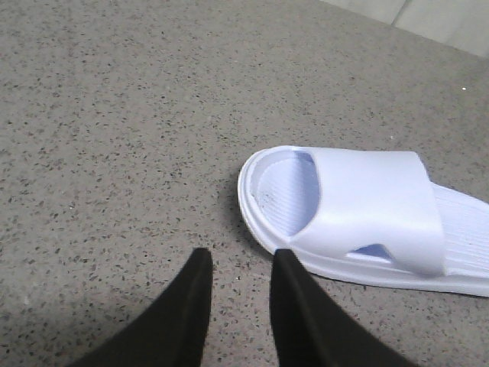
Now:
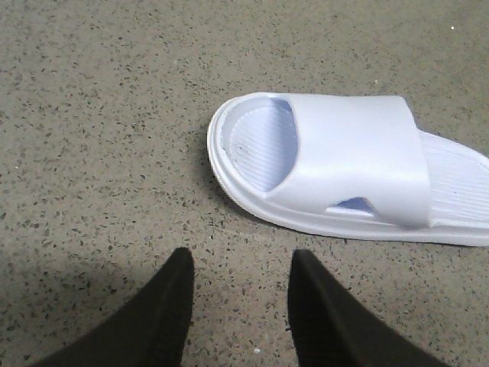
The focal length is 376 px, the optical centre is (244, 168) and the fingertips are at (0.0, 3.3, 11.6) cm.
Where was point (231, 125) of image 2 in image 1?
[259, 175]
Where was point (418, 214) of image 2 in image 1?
[433, 262]
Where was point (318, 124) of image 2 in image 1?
[338, 175]
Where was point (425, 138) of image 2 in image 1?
[438, 190]
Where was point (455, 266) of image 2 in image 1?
[473, 317]
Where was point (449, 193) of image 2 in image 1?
[464, 244]
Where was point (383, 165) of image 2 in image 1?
[398, 214]
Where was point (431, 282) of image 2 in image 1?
[449, 332]
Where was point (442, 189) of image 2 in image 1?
[456, 240]
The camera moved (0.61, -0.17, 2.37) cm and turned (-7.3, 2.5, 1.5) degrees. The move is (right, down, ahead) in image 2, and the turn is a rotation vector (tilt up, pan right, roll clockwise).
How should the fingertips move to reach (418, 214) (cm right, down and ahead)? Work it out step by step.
Match in image 1: (433, 262)
Lens distortion: small
Corrected for the turn = (433, 262) rotated by (7.3, -2.5, -1.5) degrees = (411, 207)
Disparity in x = 411 - 418 = -7 px, too small to triangulate
Estimated depth ≈ 22.4 cm
Right of the camera ≈ 10.2 cm
Down from the camera ≈ 2.7 cm
From the fingertips = (right, down, depth) - fingertips = (10.2, 2.7, 22.4) - (0.0, 3.3, 11.6) = (10.2, -0.6, 10.8) cm
Between the fingers? no
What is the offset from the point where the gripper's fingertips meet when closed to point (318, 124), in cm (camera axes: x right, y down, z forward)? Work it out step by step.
Match in image 1: (338, 175)
Lens distortion: small
Corrected for the turn = (338, 175) rotated by (7.3, -2.5, -1.5) degrees = (321, 125)
Disparity in x = 321 - 318 = 3 px, too small to triangulate
Estimated depth ≈ 22.3 cm
Right of the camera = (x - centre x) * depth / focal length = (318 - 244) * 22.3 / 376 = 4.4 cm
Down from the camera = (y - centre y) * depth / focal length = (124 - 168) * 22.3 / 376 = -2.6 cm
From the fingertips = (right, down, depth) - fingertips = (4.4, -2.6, 22.3) - (0.0, 3.3, 11.6) = (4.4, -5.9, 10.7) cm
Between the fingers? no
